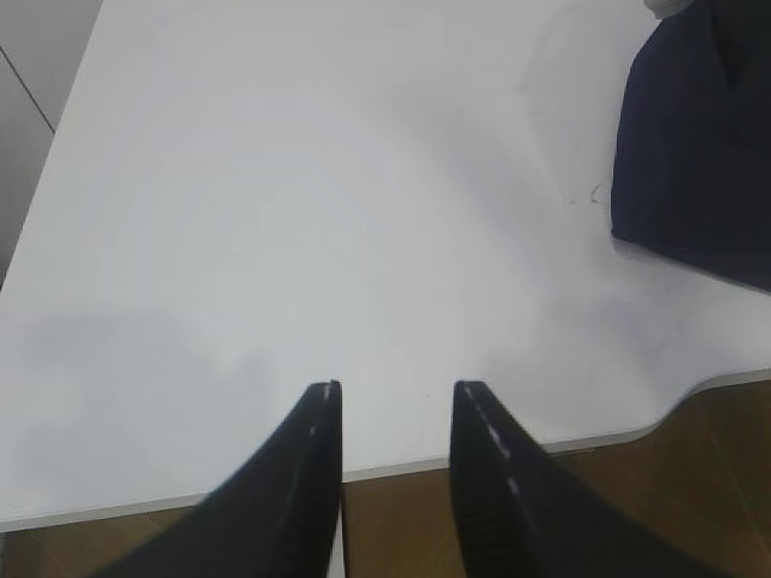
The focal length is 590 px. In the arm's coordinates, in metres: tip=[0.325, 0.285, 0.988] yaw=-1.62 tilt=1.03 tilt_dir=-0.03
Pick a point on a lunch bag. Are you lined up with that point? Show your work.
Lunch bag: pixel (699, 157)
Spot straight below the gripper: below the picture
Offset right in the picture ≈ 0.182 m
Offset up in the picture ≈ 0.232 m
Picture right, in the arm's axes = (cos(yaw), sin(yaw)) = (cos(-1.62), sin(-1.62)) = (-0.049, -0.999)
Picture up, in the arm's axes = (-sin(yaw), cos(yaw)) = (0.999, -0.049)
Move = offset right × picture right + offset up × picture up = 0.182 × (-0.049, -0.999) + 0.232 × (0.999, -0.049) = (0.223, -0.193) m
Target = tip + move = (0.325, 0.285) + (0.223, -0.193) = (0.548, 0.092) m
Distance to move = √(0.223² + (-0.193)²) = 0.295 m
Lined up (within 0.02 m)? 0.295 ≥ 0.02, so no
